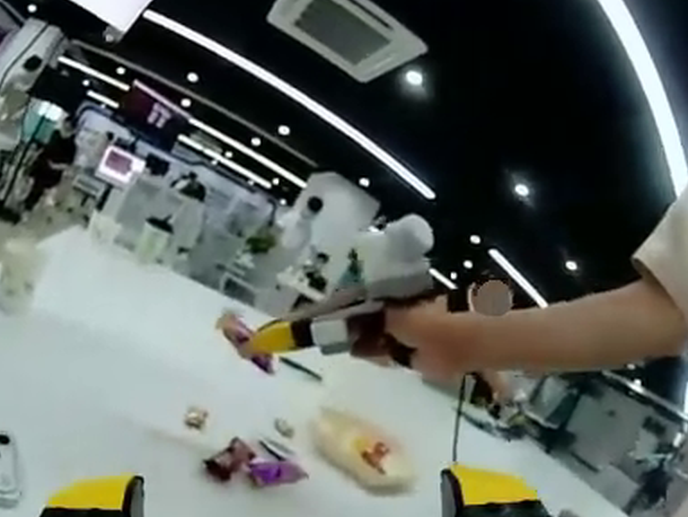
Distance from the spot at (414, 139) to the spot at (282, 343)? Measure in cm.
That's roughly 417.9 cm.

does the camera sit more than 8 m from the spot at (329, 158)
no

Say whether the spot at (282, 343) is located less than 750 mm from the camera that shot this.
yes

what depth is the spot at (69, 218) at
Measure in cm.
Maybe 386.7 cm.

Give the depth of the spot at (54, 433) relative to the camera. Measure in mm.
238 mm or so.

